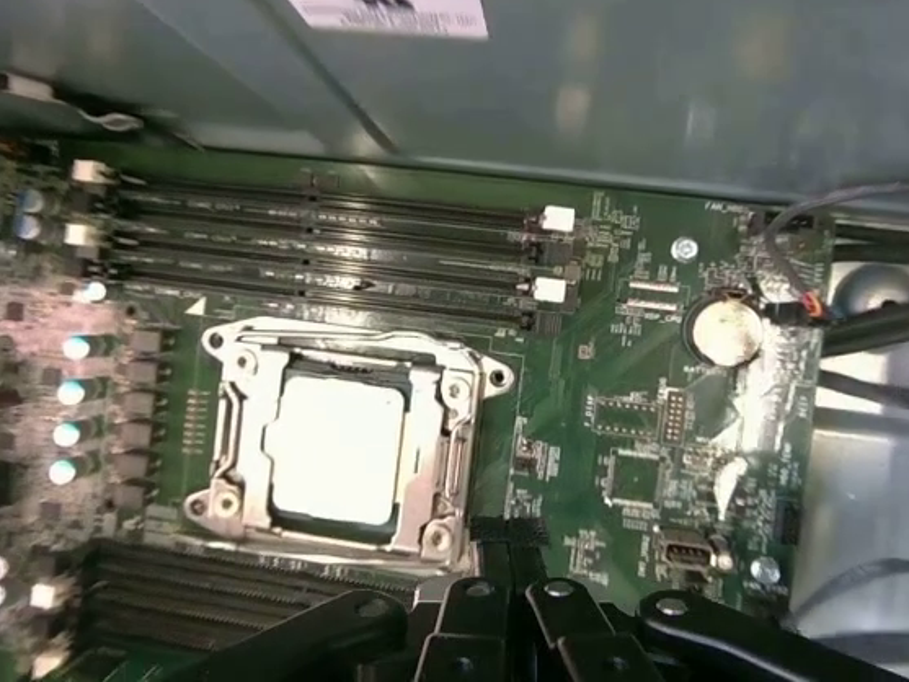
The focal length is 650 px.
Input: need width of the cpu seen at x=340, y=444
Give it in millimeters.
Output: Around 44 mm across.
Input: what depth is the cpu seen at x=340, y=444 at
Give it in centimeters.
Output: About 20.3 cm.
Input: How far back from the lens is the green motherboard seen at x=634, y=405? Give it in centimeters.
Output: It's about 20.2 cm away.
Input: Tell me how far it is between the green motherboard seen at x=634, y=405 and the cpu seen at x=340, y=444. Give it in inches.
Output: They're about 3.7 in apart.
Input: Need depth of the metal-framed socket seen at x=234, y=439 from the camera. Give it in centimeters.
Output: Looks like 20.9 cm.
